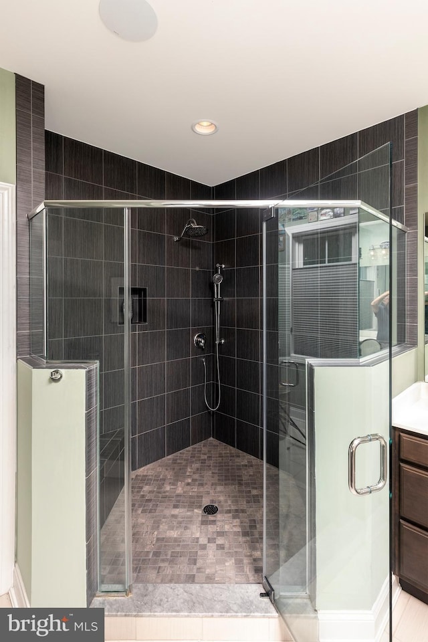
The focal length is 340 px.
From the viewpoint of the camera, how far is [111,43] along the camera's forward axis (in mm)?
1486

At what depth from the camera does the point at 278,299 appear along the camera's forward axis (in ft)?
5.00

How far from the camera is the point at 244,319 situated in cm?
309

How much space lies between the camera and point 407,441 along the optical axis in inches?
66.1

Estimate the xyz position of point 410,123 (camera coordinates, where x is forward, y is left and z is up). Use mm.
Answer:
(2018, -1177, 1185)

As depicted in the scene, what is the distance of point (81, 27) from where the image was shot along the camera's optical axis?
140 cm

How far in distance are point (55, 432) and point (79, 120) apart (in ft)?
6.18

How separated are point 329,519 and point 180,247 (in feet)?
8.01

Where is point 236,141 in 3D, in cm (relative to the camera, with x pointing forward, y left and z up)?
(243, -16, 130)

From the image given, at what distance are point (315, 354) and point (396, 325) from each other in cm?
109

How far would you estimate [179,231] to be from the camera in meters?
3.06

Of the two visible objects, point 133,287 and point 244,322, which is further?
point 244,322

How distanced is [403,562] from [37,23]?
2.95 m

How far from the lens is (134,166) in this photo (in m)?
2.75

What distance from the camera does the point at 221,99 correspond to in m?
1.92

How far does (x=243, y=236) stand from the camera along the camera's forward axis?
3086mm

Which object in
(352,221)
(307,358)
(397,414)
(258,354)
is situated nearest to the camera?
(352,221)

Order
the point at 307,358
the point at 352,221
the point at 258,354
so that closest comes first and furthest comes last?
the point at 352,221 → the point at 307,358 → the point at 258,354

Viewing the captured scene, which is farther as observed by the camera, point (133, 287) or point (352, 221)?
point (133, 287)

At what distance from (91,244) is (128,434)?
0.90 metres

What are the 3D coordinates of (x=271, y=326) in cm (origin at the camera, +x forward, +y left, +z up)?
(162, -27, -3)

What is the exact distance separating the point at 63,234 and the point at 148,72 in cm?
93

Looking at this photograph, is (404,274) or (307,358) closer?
(307,358)
